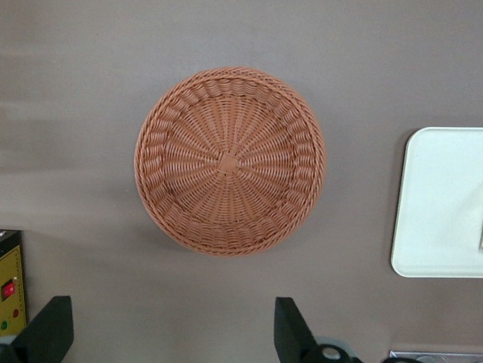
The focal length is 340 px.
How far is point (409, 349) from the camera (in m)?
0.656
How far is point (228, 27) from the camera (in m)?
0.538
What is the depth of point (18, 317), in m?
0.615
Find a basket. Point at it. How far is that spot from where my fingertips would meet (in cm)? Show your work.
Where the fingertips would meet: at (176, 302), depth ≈ 16.3 cm
Basket: at (229, 156), depth ≈ 56.9 cm
Ahead = object depth − fingertip depth = 56.9 − 16.3 = 40.6 cm
Right of the fingertips ≈ 5.9 cm
Down from the fingertips ≈ -11.1 cm
Distance = √(ahead² + right² + down²) = √(40.6² + 5.9² + (-11.1)²) = 42.5 cm
